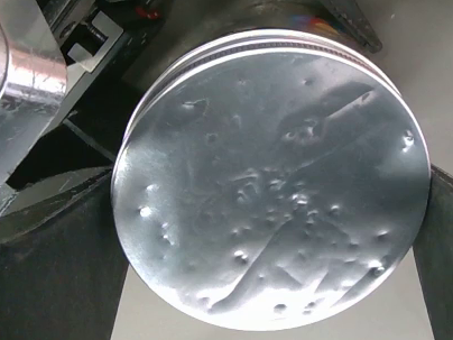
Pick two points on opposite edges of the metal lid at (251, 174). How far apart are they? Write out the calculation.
Physical size: about 8.0 cm
Edges: (128, 131), (415, 233)
Apparent size = sqrt((415 - 128)^2 + (233 - 131)^2) = 305 px
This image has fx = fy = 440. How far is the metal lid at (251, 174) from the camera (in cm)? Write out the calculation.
Depth = focal length * physical size / apparent size = 440 * 8.0 / 305 = 11.5 cm
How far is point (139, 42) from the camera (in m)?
0.184
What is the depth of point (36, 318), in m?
0.083
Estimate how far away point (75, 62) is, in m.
0.157
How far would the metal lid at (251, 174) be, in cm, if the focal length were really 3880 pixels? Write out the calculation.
Depth = focal length * physical size / apparent size = 3880 * 8.0 / 305 = 101.8 cm
